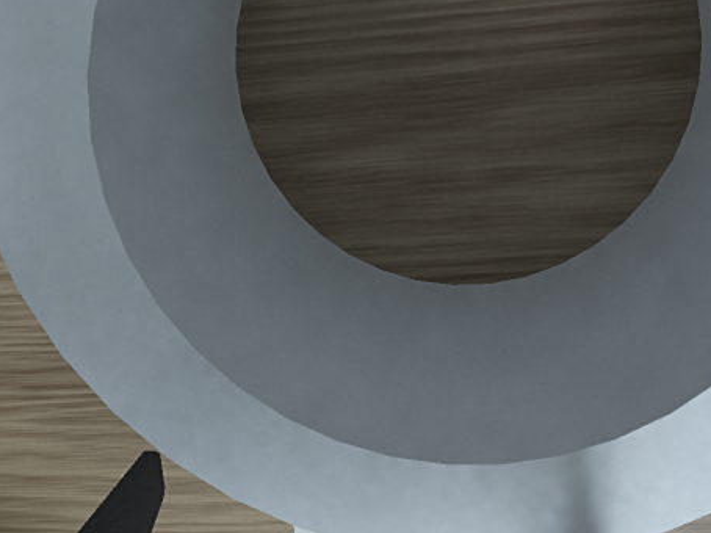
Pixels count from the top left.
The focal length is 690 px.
(1) Tell me the sideways offset of the spot at (696,118) relative to the end effector.
A. 2 inches right
B. 2 inches left
Solution: A.
(2) Estimate the sideways and vertical offset of the roll of tape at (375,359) from the gripper's line of sight.
A. 0 inches right; 1 inch down
B. 0 inches right; 1 inch up
Solution: B.
